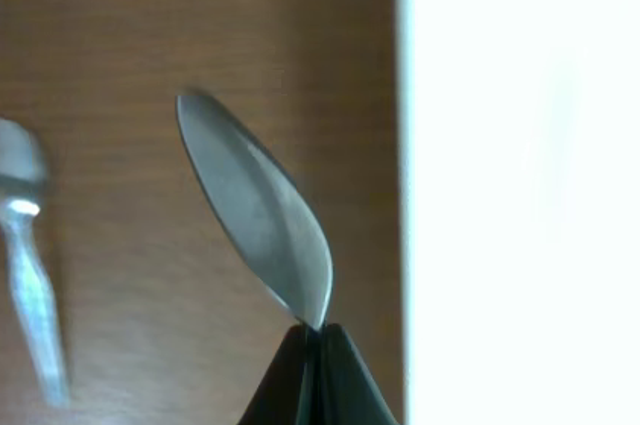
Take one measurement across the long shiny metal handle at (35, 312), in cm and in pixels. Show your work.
True size ≈ 1.8 cm
Endpoints: (18, 318), (55, 307)
Size in pixels = √((55 − 18)² + (318 − 307)²) = 39 px
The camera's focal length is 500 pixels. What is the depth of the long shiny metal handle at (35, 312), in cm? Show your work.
Distance from the camera = focal length × true size ÷ size in pixels = 500 × 1.8 ÷ 39 = 23.1 cm
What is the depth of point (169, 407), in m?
0.238
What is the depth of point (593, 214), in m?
0.215
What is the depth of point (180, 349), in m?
0.230
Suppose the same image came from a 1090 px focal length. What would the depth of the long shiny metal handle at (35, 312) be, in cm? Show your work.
Distance from the camera = focal length × true size ÷ size in pixels = 1090 × 1.8 ÷ 39 = 50.3 cm
